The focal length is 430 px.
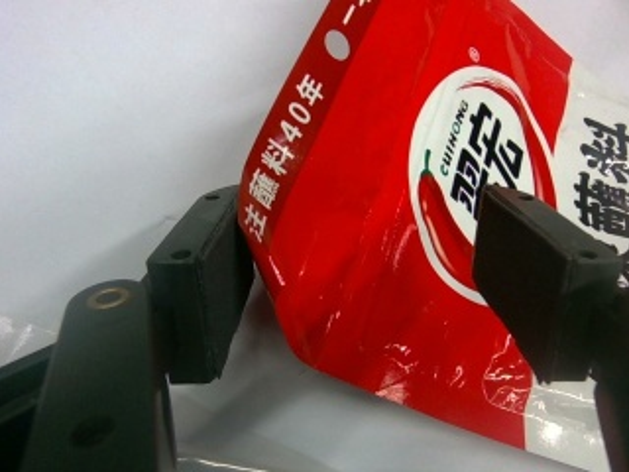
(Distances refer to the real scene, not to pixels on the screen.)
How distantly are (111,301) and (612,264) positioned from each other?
85 millimetres

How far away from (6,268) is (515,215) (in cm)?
11.8

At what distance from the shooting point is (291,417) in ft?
0.34

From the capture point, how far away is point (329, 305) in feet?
0.34

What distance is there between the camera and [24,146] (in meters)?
0.12

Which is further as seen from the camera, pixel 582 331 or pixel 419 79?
pixel 419 79

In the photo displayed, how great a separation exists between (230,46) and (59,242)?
86 millimetres

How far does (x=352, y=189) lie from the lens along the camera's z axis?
0.11m

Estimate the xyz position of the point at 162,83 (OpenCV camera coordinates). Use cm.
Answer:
(-4.8, -4.8, 13.7)

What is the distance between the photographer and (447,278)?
0.397ft

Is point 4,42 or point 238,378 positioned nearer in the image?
point 238,378

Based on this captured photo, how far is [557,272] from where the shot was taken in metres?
0.07

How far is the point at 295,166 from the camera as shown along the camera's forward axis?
102 mm

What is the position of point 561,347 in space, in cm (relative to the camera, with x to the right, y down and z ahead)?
(4.6, 2.1, 7.7)

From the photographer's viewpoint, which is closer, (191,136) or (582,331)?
(582,331)

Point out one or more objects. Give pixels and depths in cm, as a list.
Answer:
- glossy red seasoning packet (431, 197): 12.5 cm

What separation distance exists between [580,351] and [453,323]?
42 millimetres

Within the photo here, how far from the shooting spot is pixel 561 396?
119 mm
